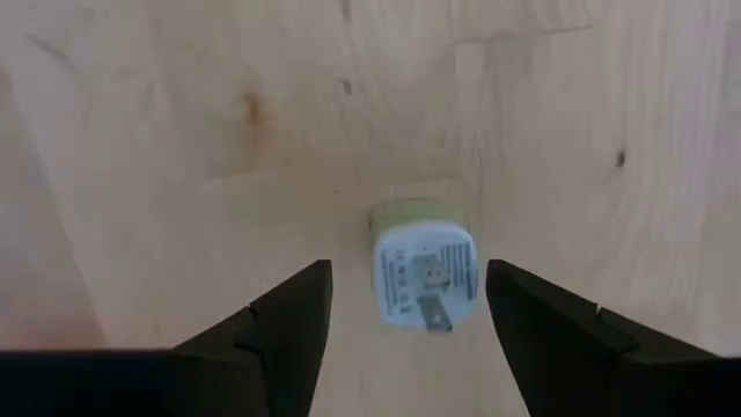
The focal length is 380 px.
What is the separation between the fingertips and the green-and-white plug at (425,265)? Answer in a sentence. The green-and-white plug at (425,265) is located 0.6 centimeters from the end effector's fingertips.
